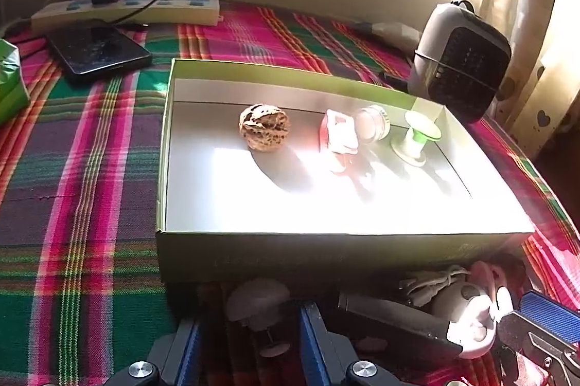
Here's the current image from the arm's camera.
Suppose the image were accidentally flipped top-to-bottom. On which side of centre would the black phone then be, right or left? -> left
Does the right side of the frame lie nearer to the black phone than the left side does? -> no
